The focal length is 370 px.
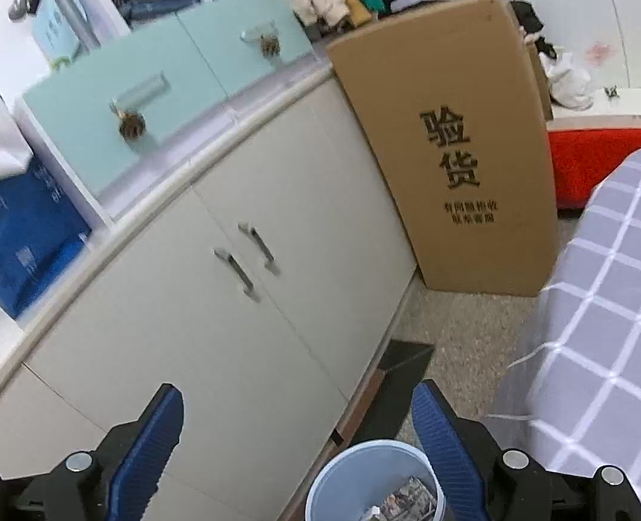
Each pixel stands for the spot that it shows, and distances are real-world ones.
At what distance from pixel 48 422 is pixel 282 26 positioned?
3.287ft

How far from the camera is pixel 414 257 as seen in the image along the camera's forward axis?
1.198 metres

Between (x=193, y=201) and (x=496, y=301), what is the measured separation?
0.911 m

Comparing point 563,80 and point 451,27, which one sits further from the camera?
point 563,80

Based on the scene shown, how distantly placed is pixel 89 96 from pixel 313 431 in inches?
33.59

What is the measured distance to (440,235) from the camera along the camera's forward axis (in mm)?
1037

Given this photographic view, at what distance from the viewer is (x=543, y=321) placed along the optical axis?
175 mm

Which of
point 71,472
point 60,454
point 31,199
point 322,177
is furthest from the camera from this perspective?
point 322,177

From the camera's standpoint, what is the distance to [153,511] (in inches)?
18.89

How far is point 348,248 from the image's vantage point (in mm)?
908

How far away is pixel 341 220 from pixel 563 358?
0.759 metres

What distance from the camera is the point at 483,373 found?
88.8 centimetres

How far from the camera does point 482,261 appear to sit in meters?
1.010

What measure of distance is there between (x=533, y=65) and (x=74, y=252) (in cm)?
128.6

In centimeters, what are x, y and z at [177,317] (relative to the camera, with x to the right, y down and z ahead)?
(-22.6, 8.8, 55.2)

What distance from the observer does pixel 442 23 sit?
2.037 ft

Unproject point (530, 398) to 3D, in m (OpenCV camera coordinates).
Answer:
(0.100, 0.062, 0.144)

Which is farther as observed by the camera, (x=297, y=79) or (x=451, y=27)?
(x=297, y=79)

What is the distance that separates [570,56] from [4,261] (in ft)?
5.259

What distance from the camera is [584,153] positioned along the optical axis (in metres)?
0.931

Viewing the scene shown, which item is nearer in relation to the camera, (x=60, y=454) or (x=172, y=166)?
(x=60, y=454)

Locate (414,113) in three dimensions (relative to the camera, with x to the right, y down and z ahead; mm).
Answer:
(226, -352, 816)

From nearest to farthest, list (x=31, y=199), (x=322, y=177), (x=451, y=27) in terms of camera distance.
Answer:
(x=31, y=199)
(x=451, y=27)
(x=322, y=177)
